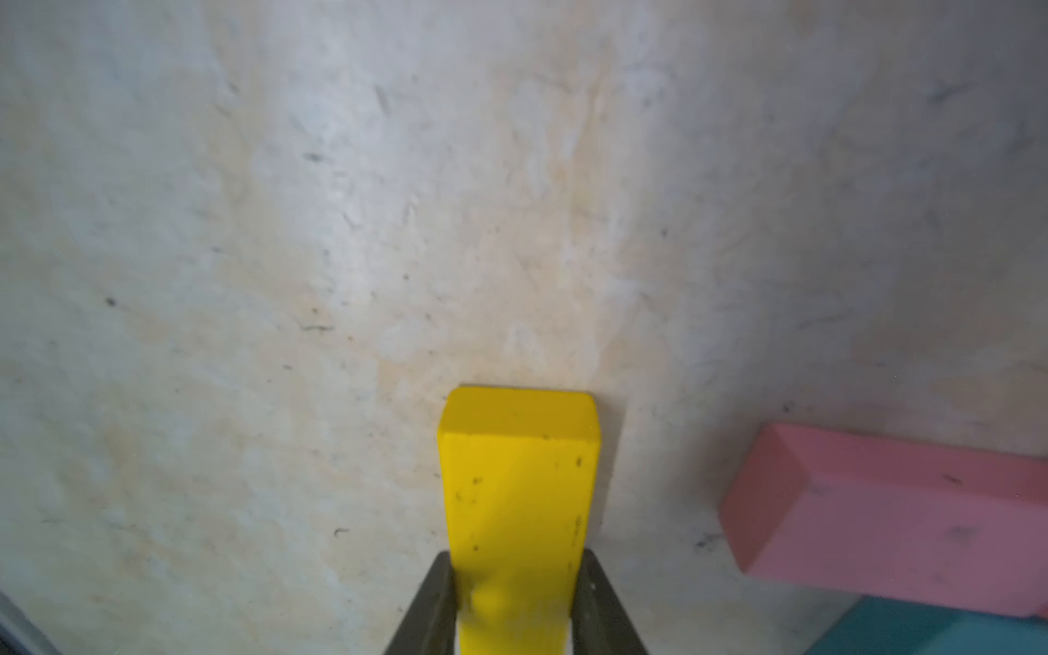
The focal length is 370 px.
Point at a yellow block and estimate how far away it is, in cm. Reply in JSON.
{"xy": [518, 440], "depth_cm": 6.3}
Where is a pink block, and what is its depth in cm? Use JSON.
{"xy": [849, 512], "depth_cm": 6.5}
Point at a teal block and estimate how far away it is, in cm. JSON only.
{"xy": [882, 626], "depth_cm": 9.2}
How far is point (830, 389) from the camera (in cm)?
7.0
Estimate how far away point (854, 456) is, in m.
0.067
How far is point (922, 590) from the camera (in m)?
0.074
